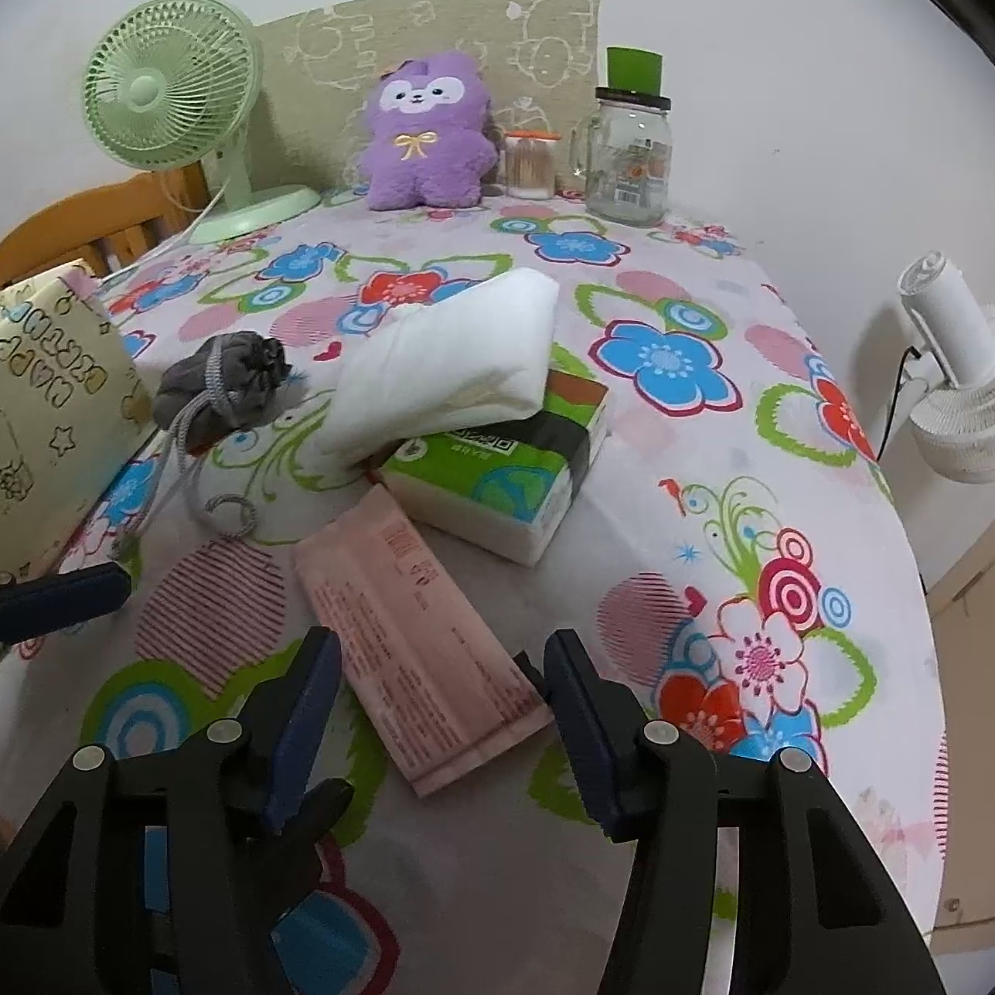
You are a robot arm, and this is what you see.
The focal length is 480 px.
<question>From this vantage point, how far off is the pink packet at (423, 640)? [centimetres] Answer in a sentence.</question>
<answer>The pink packet at (423, 640) lies at roughly 12.7 centimetres from the camera.</answer>
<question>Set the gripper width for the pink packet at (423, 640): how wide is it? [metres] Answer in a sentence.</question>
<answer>Side to side, the width of the pink packet at (423, 640) is about 0.040 metres.</answer>
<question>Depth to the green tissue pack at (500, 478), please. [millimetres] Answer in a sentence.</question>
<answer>Along the camera's viewing axis, the green tissue pack at (500, 478) is 139 millimetres out.</answer>
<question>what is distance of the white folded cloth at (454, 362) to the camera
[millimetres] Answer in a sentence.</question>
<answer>In camera coordinates, the white folded cloth at (454, 362) has a depth of 138 millimetres.</answer>
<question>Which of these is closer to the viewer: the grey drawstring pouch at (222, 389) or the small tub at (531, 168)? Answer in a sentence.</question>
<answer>In the depth comparison of the grey drawstring pouch at (222, 389) and the small tub at (531, 168), the closer one is the grey drawstring pouch.</answer>
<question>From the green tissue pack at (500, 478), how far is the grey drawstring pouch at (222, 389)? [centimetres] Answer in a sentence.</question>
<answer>In the real scene, the green tissue pack at (500, 478) and the grey drawstring pouch at (222, 389) are separated by 12.5 centimetres, point to point.</answer>
